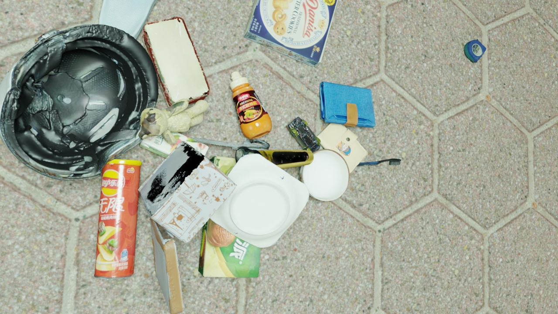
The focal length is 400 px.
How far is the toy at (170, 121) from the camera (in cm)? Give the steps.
Opposite edges: (140, 120), (202, 120)
Physical size ≈ 11.7 cm
Size in the image = 202 − 140 = 62 px
Distance from the camera = focal length × physical size / size in the image = 400 × 11.7 / 62 = 75.5 cm
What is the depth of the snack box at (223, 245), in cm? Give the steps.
Opposite edges: (233, 157), (222, 277)
Physical size ≈ 24.5 cm
Size in the image = √((233 − 222)² + (277 − 157)²) = 121 px
Distance from the camera = focal length × physical size / size in the image = 400 × 24.5 / 121 = 81.0 cm
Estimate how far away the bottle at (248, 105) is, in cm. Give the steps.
Opposite edges: (234, 71), (261, 136)
Physical size ≈ 15.1 cm
Size in the image = √((261 − 234)² + (136 − 71)²) = 70 px
Distance from the camera = focal length × physical size / size in the image = 400 × 15.1 / 70 = 86.3 cm
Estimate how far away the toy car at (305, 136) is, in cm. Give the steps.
Opposite edges: (293, 120), (315, 151)
Physical size ≈ 8.7 cm
Size in the image = √((315 − 293)² + (151 − 120)²) = 38 px
Distance from the camera = focal length × physical size / size in the image = 400 × 8.7 / 38 = 91.6 cm
